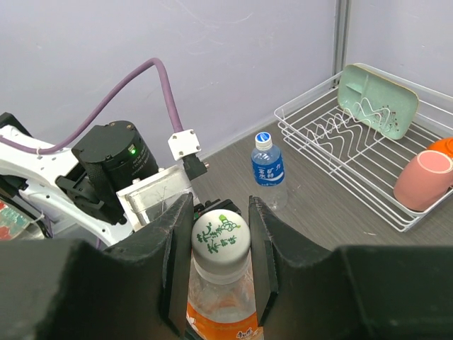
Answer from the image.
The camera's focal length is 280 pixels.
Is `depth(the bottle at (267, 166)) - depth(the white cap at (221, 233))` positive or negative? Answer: Positive
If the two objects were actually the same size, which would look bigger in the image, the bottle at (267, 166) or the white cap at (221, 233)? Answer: The white cap
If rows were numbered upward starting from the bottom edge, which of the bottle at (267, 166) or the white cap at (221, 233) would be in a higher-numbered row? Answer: The bottle
